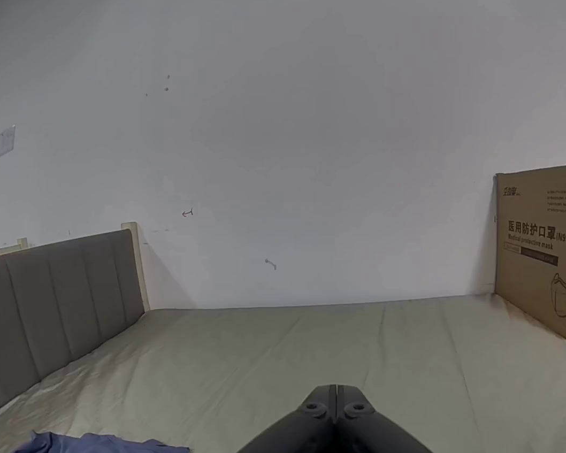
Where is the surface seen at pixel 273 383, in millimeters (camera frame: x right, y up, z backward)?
(-30, -340, -606)

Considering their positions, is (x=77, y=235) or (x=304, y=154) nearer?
(x=304, y=154)

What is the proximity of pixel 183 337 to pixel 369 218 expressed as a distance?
2.547 ft

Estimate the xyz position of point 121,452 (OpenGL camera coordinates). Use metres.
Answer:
(-0.298, -0.368, -0.381)

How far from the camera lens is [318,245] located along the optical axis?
3.724ft

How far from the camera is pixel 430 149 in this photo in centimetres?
103.5

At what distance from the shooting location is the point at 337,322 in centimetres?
92.8

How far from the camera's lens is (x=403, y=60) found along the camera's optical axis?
1.016 m

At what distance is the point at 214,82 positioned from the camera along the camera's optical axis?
1.156 metres

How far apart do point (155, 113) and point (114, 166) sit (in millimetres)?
300

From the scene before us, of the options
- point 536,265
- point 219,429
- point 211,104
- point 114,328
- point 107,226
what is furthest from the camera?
point 107,226

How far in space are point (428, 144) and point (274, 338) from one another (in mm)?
882

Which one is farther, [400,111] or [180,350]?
[400,111]

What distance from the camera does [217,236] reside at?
3.939ft

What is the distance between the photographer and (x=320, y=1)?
3.455ft

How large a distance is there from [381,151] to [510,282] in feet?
2.321

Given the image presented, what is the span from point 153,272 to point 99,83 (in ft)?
3.192

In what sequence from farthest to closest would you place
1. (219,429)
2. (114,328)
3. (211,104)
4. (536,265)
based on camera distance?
(211,104) → (114,328) → (536,265) → (219,429)

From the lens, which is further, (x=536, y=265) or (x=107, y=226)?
(x=107, y=226)

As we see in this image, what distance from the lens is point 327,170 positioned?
110.9 centimetres

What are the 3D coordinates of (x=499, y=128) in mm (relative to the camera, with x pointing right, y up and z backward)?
(841, 421, -969)

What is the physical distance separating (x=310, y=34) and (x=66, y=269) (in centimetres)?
120.4

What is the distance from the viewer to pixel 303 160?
3.680ft
